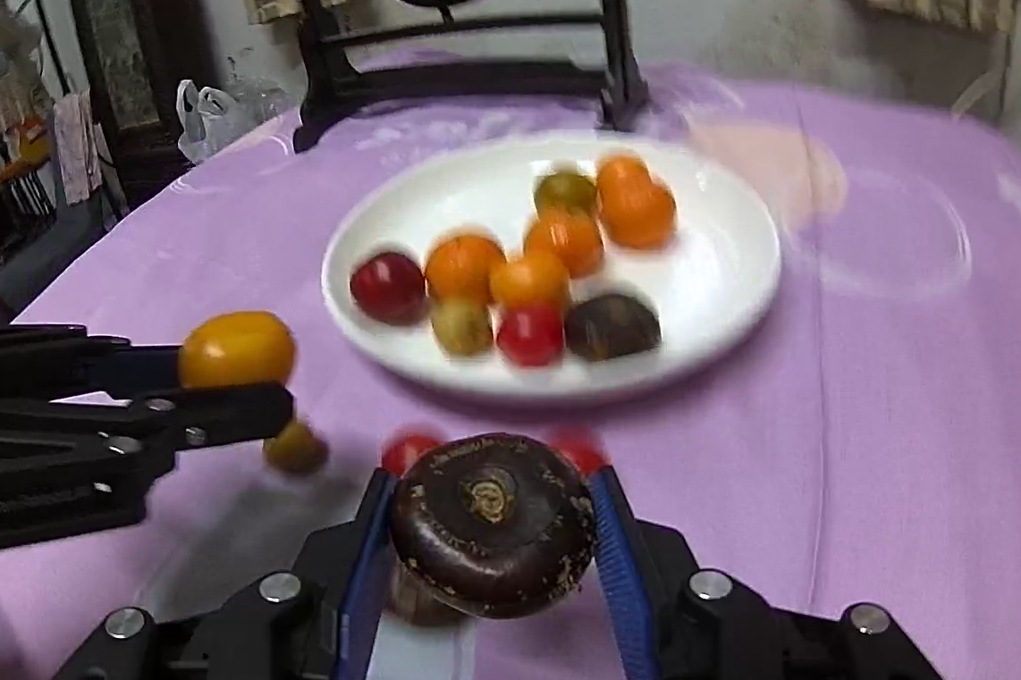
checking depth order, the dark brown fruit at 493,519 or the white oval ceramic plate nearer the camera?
the dark brown fruit
